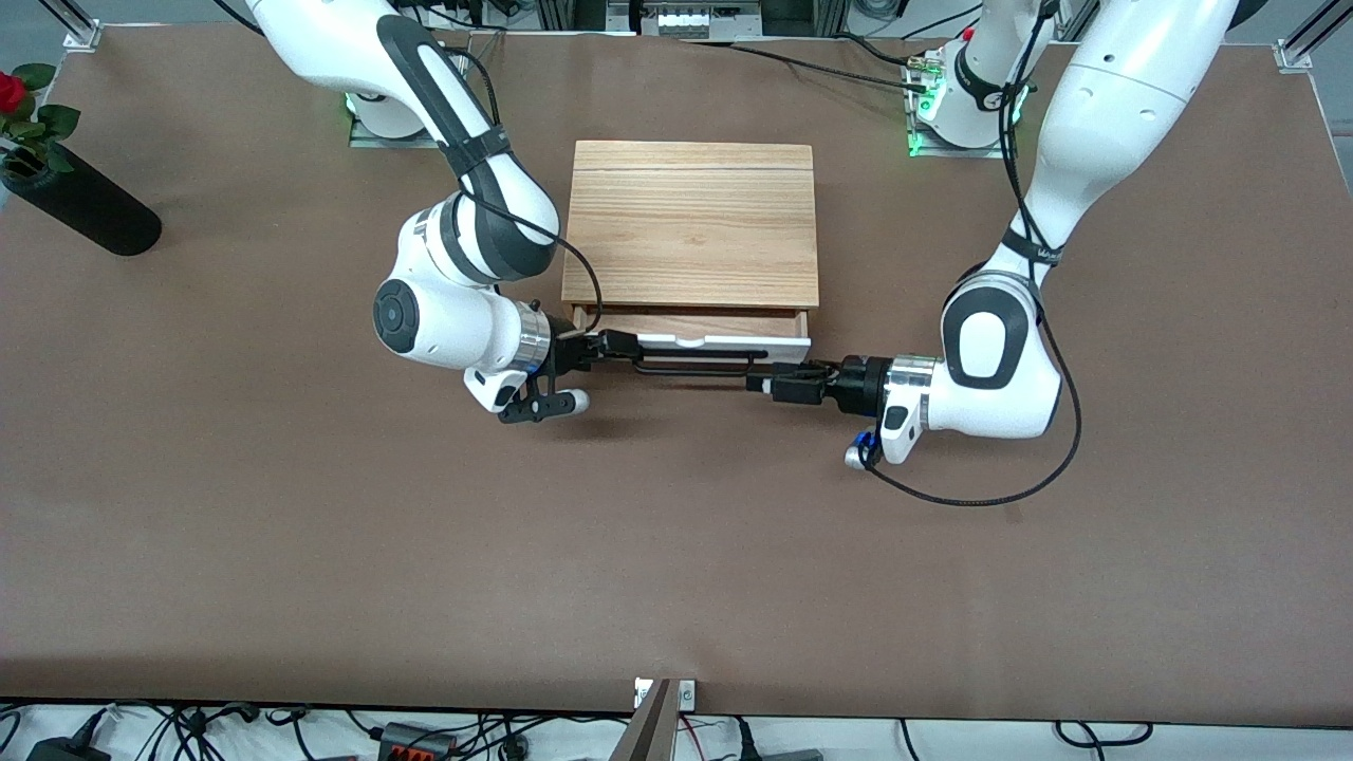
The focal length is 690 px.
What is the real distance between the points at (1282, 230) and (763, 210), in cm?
96.7
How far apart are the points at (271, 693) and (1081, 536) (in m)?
1.196
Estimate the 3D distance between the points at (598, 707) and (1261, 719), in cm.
91.8
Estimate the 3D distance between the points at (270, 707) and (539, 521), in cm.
44.3
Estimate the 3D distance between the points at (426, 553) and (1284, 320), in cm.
143.9
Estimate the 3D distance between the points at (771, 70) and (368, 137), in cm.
76.2
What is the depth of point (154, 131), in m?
1.271
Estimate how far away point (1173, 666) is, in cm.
97.7
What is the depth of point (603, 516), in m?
1.047
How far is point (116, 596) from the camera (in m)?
1.009
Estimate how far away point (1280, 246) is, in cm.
119.5
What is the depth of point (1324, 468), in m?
1.061
